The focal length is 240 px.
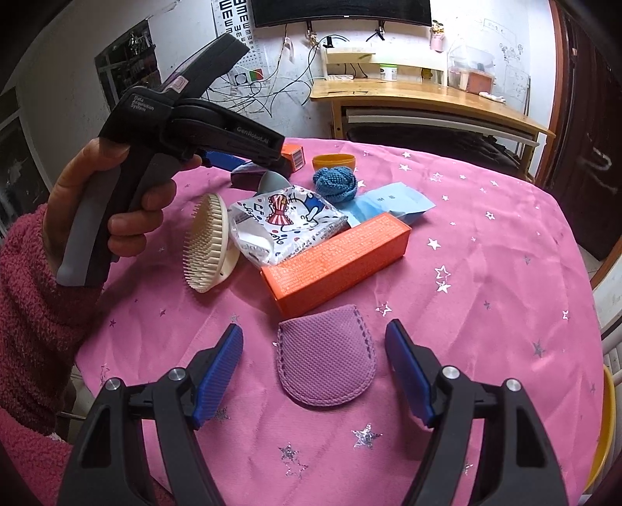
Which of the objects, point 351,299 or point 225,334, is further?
point 351,299

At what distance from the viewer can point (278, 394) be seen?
105 millimetres

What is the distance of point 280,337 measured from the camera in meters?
0.121

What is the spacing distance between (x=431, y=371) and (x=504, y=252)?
5.41 inches

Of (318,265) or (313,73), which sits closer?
(318,265)

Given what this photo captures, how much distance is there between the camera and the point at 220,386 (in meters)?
0.084

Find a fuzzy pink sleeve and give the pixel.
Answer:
(35, 311)

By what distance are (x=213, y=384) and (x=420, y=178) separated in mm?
244

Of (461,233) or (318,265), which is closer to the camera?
(318,265)

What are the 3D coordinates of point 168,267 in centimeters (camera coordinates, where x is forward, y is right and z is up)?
(17.4, -12.1, -0.2)

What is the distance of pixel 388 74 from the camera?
89.2cm

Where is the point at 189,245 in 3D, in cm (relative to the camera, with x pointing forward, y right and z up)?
(15.5, -8.9, 1.4)

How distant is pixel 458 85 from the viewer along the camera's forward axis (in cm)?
89.1

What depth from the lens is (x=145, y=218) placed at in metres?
0.140

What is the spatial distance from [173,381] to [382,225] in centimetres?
13.5

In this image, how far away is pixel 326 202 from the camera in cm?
17.3

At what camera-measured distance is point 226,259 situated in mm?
144

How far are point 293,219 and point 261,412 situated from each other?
129 millimetres
